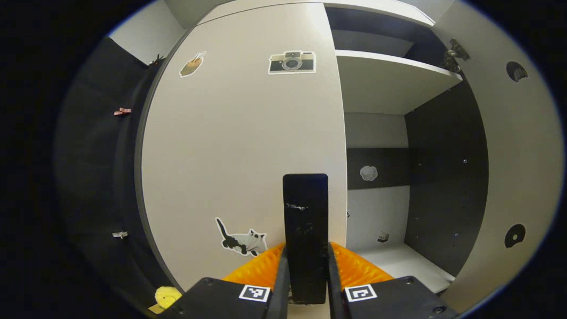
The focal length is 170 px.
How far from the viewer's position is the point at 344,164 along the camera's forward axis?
140 millimetres

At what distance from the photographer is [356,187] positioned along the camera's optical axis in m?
0.41

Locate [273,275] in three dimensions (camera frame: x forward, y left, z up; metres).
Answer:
(0.084, 0.009, -0.082)

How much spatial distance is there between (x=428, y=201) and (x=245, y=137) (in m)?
0.41

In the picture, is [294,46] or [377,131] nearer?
[294,46]

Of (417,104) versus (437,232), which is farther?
(417,104)

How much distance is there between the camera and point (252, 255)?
14.8 cm

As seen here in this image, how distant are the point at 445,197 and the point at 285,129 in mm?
350

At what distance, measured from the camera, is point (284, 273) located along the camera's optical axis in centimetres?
8.8

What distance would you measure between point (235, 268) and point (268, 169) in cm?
13.3

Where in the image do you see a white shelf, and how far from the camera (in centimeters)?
(392,78), 22.4 centimeters

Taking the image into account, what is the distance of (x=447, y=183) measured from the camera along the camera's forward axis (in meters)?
0.22

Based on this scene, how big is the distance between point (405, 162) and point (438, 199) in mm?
169

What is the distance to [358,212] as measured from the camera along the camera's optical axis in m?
0.41

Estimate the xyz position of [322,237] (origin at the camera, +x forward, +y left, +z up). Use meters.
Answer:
(0.105, -0.026, -0.062)

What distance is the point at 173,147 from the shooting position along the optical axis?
172 millimetres

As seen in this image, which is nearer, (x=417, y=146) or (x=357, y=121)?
(x=417, y=146)

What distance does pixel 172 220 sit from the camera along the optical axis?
16.6 centimetres
